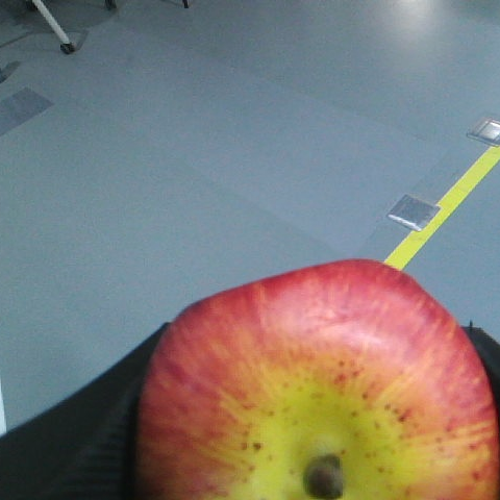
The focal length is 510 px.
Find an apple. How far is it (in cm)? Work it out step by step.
Pixel: (324, 380)
Edges: (146, 379), (486, 379)
Apparent span = 486 - 146 = 340 px
Actual span ≈ 6.0 cm
Depth = focal length · actual span / apparent span = 510 · 6.0 / 340 = 9.0 cm
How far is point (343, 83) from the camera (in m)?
2.06
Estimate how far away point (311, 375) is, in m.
0.09
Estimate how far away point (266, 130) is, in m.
1.91
